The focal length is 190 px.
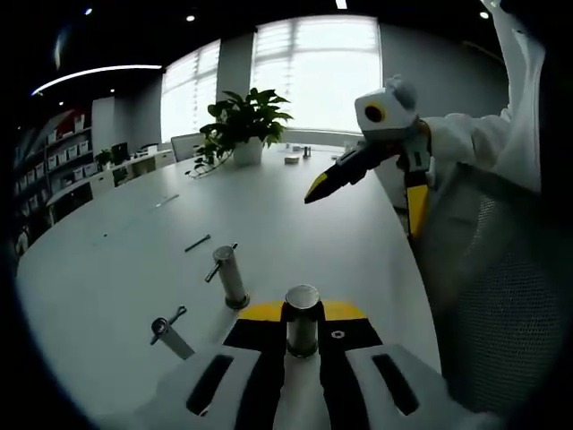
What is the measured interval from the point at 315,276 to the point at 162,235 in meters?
0.278

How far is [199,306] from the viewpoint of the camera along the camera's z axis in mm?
164

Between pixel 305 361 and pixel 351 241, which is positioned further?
pixel 351 241

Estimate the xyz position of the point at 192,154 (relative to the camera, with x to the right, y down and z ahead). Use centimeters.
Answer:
(-94.8, -57.8, 143.3)

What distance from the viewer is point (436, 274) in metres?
0.212

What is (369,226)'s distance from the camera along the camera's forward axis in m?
0.333

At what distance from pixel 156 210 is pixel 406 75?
103.39 inches

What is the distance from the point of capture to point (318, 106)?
2.081 meters

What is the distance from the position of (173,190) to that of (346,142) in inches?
57.07

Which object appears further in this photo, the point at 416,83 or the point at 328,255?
the point at 416,83

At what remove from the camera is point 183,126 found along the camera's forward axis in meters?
2.772

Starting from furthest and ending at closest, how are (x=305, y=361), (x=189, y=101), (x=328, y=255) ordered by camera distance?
(x=189, y=101) > (x=328, y=255) > (x=305, y=361)

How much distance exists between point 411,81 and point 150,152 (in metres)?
4.292

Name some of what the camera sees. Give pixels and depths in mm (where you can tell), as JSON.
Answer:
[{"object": "plant", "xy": [242, 121], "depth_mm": 692}, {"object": "white table", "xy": [295, 216], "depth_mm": 361}, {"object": "white sleeve", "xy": [475, 134]}, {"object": "loose cotter", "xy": [197, 244], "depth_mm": 262}, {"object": "upright pin", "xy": [301, 331], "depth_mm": 109}]

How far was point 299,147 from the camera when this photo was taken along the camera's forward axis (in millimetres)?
1297

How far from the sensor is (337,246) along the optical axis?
0.905 ft

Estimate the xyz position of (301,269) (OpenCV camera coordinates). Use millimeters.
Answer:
(3, 62, 230)

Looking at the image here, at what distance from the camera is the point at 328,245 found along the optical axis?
27.9 cm
